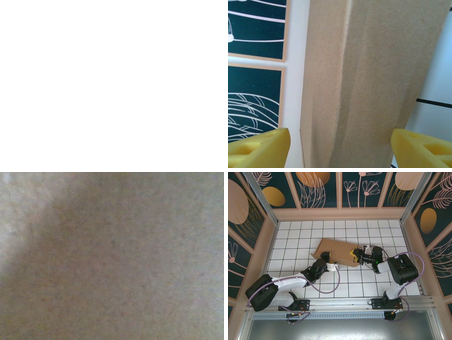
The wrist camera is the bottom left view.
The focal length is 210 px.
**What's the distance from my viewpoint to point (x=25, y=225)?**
Roughly 42 mm from the viewpoint.

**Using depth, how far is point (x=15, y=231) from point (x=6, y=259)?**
That's roughly 6 mm.

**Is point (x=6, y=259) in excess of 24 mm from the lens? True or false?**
true

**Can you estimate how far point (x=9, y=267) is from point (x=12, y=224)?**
roughly 9 mm

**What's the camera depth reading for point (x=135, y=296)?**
About 51 mm.

